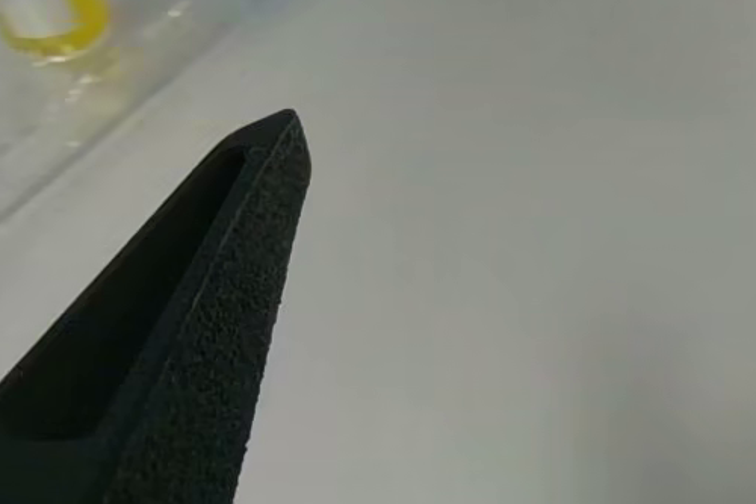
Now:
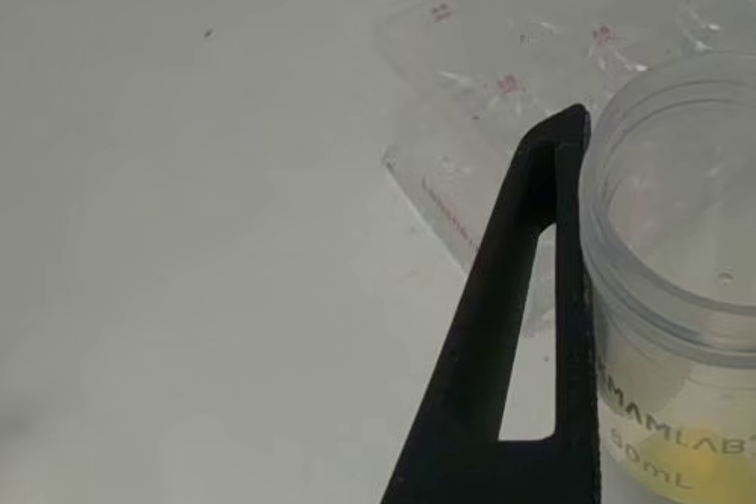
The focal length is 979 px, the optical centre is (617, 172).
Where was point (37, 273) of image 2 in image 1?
out of view
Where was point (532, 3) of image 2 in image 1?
out of view
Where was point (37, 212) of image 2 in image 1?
out of view
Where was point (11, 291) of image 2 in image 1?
out of view
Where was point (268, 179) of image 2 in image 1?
out of view
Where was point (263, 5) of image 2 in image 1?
out of view
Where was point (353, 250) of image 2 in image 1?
out of view
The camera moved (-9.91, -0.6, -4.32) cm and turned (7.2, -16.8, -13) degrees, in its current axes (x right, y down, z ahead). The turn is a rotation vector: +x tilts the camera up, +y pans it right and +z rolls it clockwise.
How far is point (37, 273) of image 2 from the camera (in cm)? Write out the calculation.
In image 1: out of view, so can't triangulate
Depth by eye ≈ 33.0 cm
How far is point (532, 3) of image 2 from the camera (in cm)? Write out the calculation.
In image 1: out of view, so can't triangulate
Depth by eye ≈ 41.9 cm
